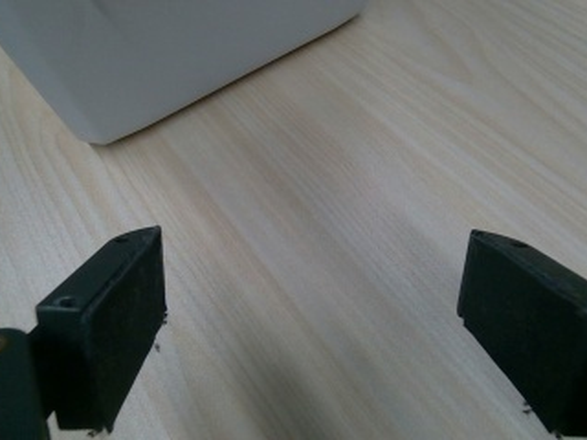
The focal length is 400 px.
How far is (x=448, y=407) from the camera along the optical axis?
135 millimetres

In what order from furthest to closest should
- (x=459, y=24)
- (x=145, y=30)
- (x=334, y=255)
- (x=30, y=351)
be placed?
1. (x=459, y=24)
2. (x=334, y=255)
3. (x=145, y=30)
4. (x=30, y=351)

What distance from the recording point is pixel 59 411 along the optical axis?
65mm

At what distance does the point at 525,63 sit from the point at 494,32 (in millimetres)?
24

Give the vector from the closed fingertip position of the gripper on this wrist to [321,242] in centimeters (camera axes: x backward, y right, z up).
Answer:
(-4.6, 0.8, -0.3)

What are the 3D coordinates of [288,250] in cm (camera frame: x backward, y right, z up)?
(-15.7, -0.2, -1.2)

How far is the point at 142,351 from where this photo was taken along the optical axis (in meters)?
0.08

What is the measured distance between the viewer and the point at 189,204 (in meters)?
0.16

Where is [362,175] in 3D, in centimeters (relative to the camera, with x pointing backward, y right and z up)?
(-17.2, 2.9, 1.9)

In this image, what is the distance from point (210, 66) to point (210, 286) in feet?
0.30

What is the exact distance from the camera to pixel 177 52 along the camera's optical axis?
0.490 feet

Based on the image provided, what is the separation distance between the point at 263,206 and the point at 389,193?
0.05m

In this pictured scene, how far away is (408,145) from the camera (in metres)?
0.18

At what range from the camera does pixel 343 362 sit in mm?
140

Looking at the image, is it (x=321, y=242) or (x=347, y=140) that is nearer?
(x=321, y=242)

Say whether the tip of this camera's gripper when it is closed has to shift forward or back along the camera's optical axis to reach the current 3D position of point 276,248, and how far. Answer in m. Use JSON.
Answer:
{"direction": "forward", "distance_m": 0.044}

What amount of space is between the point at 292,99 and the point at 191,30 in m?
0.06

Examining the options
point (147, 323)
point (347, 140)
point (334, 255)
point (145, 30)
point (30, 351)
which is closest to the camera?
point (30, 351)

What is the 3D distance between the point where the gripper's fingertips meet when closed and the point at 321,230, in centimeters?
4.9

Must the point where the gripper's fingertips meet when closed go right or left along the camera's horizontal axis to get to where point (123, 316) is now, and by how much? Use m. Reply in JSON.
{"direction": "left", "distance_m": 0.035}

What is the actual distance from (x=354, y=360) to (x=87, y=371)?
0.10 metres

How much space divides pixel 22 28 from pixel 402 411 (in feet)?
0.54

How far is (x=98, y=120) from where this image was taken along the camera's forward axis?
15.1 cm

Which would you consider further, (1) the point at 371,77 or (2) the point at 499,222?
(1) the point at 371,77

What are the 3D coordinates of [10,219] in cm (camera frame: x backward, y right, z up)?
(-16.0, -11.9, 0.0)

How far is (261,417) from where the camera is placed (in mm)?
131
